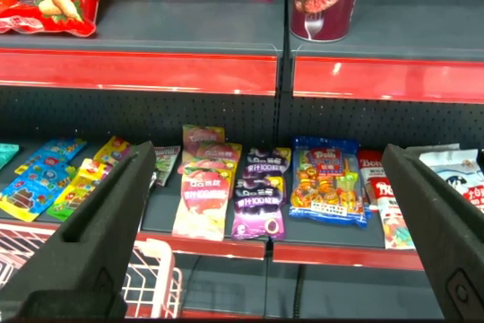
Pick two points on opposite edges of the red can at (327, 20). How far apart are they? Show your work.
Real size ~ 6.6 cm
Endpoints: (291, 20), (350, 20)
Size in the image = 350 - 291 = 59 px
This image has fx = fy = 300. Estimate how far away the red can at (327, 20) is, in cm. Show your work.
Distance from the camera = focal length * real size / size in the image = 300 * 6.6 / 59 = 33.6 cm
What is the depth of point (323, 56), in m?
0.331
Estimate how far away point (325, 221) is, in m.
0.635
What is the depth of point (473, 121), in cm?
72.1
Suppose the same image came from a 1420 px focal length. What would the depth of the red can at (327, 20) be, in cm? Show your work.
Distance from the camera = focal length * real size / size in the image = 1420 * 6.6 / 59 = 158.8 cm
